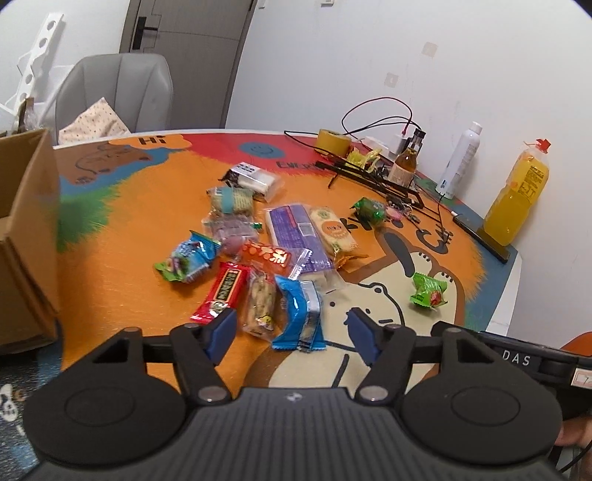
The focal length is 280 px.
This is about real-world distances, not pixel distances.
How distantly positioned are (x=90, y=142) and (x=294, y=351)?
1.692 ft

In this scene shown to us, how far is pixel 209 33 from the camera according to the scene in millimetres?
1407

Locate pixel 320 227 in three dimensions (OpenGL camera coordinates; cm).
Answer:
(3.1, 2.3, -31.5)

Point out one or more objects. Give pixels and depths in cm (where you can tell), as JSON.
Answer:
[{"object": "blue wrapper", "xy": [300, 315], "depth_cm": 19.5}, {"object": "tabletop", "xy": [130, 289], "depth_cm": 20.2}, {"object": "red bar", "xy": [222, 292], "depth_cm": 20.7}, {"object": "cardboard box", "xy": [26, 237]}]

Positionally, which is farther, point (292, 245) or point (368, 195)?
point (368, 195)

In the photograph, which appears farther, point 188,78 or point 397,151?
point 188,78

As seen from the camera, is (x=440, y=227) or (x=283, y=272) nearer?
(x=283, y=272)

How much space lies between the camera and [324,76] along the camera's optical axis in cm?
109.3

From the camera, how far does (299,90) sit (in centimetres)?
123.7

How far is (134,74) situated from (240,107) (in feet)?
3.473

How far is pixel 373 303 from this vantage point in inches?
10.72

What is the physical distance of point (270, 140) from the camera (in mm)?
600

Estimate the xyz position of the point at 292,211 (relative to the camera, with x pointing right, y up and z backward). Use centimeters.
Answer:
(-0.2, 4.1, -30.9)

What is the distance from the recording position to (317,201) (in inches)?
16.27

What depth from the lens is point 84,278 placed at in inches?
7.51

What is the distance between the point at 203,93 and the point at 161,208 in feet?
6.051

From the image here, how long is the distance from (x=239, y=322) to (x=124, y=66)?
1.097m

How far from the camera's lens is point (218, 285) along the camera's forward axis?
0.697ft
